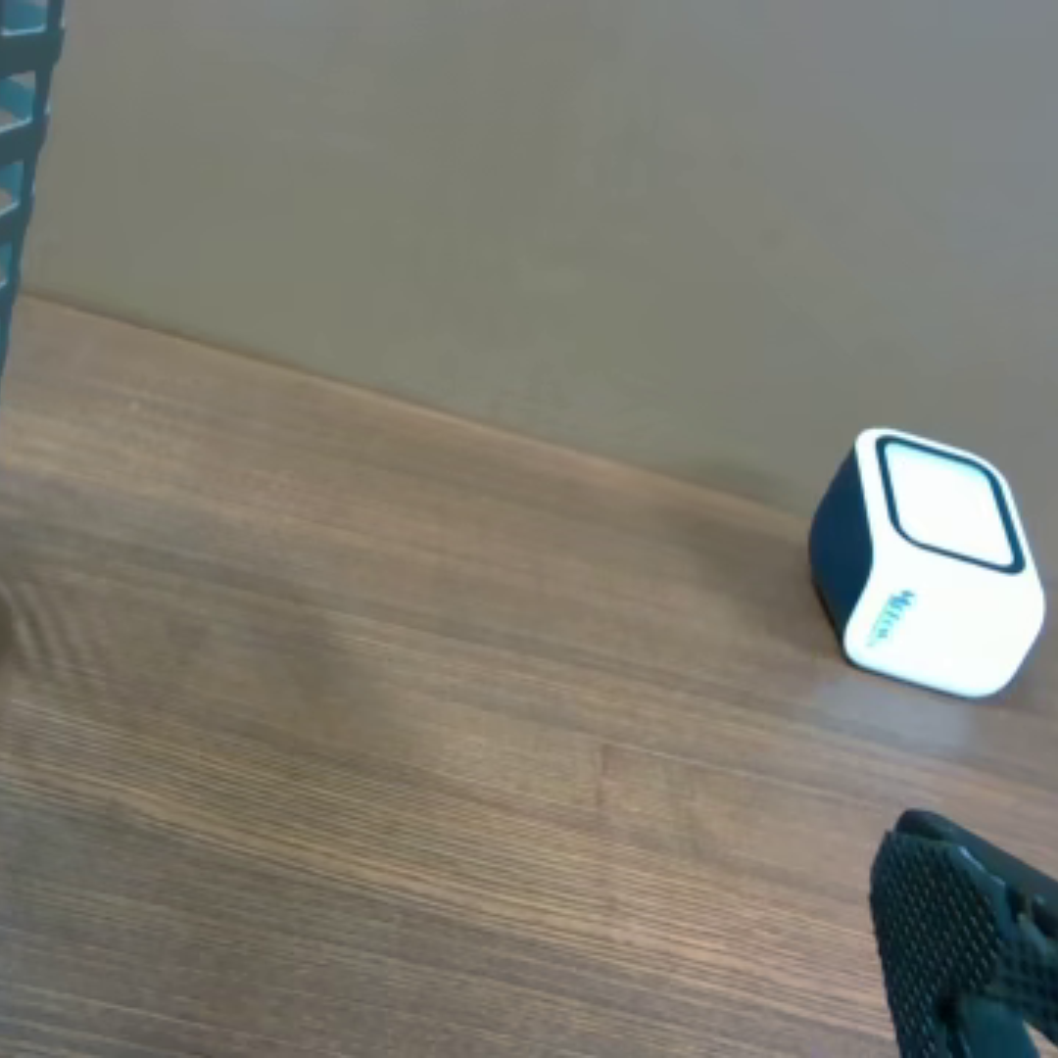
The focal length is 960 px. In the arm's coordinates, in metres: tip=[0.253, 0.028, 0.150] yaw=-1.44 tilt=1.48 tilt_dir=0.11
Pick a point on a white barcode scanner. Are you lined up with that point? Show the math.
White barcode scanner: at (927, 583)
Going straight down, the gripper lands: below the picture
Error right in the picture ≈ 0.293 m
Error up in the picture ≈ 0.312 m
Picture right, in the arm's axes = (cos(yaw), sin(yaw)) = (cos(-1.44), sin(-1.44)) = (0.130, -0.991)
Picture up, in the arm's axes = (-sin(yaw), cos(yaw)) = (0.991, 0.130)
Move = error right · picture right + error up · picture up = 0.293 · (0.130, -0.991) + 0.312 · (0.991, 0.130) = (0.347, -0.250) m
Goal = tip + move = (0.253, 0.028) + (0.347, -0.250) = (0.600, -0.222) m
Length of the move = √(0.347² + (-0.250)²) = 0.428 m
Lined up (within 0.02 m)? 0.428 ≥ 0.02, so no
